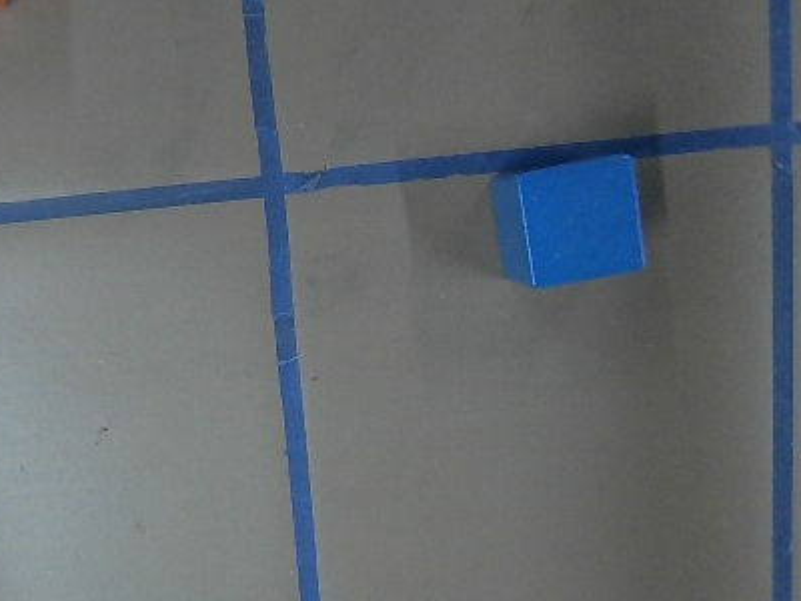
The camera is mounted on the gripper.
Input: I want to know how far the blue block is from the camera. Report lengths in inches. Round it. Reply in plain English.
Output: Close to 15 inches.
